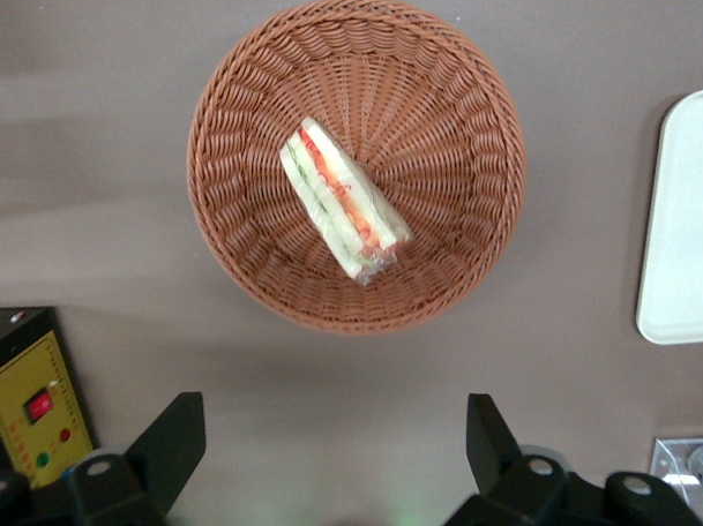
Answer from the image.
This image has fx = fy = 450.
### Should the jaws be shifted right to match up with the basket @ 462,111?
yes

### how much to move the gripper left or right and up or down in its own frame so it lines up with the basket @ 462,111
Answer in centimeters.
The in-plane displacement from the gripper axis to the basket @ 462,111 amounts to 9.4cm to the right and 14.1cm up.

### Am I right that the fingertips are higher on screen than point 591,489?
Yes.

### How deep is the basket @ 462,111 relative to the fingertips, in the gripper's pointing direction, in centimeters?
The forward distance from the fingertips along the tool axis to the basket @ 462,111 is 26.4cm.

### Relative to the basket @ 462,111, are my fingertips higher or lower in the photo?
In the photo, the fingertips appear lower than the basket @ 462,111.

